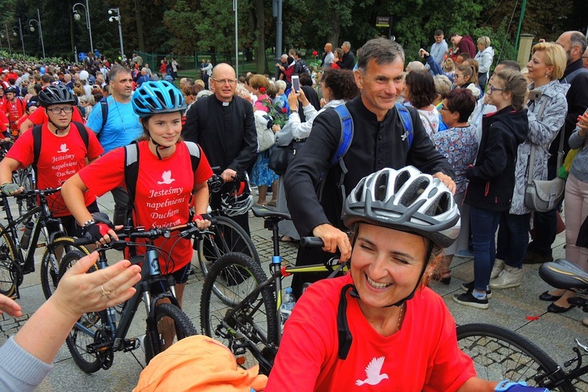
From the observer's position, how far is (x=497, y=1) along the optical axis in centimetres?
3194

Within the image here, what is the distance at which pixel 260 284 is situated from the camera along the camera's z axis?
326 cm

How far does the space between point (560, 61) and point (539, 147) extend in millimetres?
867

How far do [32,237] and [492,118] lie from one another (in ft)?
15.2

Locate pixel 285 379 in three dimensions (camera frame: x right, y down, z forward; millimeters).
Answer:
(-25, 555, 1391)

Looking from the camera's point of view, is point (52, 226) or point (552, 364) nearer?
point (552, 364)

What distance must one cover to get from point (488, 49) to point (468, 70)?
504 cm

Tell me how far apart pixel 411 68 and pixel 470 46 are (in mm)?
7143

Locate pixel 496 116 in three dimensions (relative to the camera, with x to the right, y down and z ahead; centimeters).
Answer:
(187, -73, 425)

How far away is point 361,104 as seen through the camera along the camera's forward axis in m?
2.75

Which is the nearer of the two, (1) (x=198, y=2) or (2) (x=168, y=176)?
(2) (x=168, y=176)

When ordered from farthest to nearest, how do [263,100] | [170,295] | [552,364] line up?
[263,100]
[170,295]
[552,364]

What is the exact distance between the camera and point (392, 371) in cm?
161

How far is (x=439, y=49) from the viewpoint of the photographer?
13867mm

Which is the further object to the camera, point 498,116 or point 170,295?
point 498,116

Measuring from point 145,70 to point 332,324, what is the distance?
1073 inches

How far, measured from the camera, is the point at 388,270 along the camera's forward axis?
1561 mm

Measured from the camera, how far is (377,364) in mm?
1596

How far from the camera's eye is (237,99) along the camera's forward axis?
5074mm

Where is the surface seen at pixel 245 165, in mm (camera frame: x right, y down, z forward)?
(-528, -331, 5047)

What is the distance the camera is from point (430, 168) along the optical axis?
2959 mm

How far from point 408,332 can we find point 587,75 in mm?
5042

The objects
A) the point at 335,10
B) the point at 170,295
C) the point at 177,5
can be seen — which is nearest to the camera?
the point at 170,295
